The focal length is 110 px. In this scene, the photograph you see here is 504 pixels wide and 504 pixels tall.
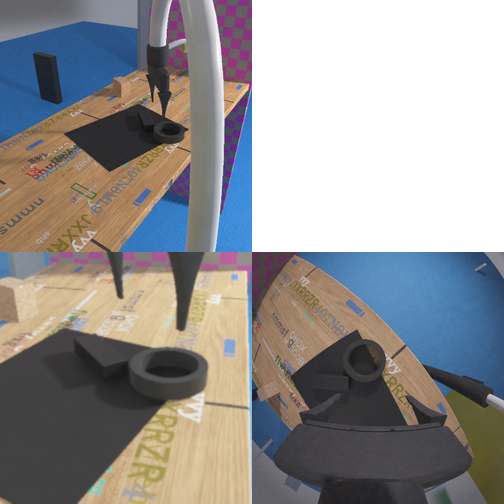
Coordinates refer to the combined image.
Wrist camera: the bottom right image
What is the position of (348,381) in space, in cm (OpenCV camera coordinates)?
(-7.0, 0.8, 25.9)

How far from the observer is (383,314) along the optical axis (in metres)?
1.00

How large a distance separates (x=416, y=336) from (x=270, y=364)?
1.19 metres

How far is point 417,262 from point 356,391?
1.71 metres

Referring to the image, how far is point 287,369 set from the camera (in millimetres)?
270

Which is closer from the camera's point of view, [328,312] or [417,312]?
[328,312]

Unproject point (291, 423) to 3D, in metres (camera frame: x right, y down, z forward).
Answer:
(-0.344, 0.182, 0.318)

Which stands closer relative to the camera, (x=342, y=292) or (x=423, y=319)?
(x=342, y=292)

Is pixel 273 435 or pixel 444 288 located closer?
pixel 444 288

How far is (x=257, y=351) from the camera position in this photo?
0.24 meters

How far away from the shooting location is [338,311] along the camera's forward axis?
241mm

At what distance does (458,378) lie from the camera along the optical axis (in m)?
0.50

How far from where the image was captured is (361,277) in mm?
877

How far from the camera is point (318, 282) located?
0.21 m

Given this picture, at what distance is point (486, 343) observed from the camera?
3.525ft

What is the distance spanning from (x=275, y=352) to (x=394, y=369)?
1.291 ft

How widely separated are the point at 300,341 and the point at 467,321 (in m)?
1.73
